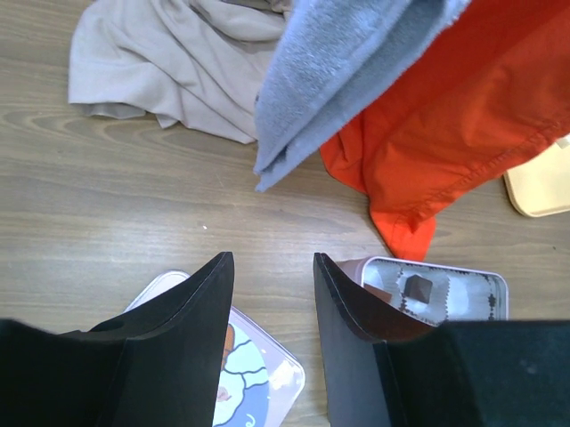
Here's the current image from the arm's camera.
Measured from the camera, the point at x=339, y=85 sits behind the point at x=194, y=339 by 65 mm.
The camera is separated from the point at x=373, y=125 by 382 mm.
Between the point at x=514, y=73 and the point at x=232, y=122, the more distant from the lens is the point at x=232, y=122.
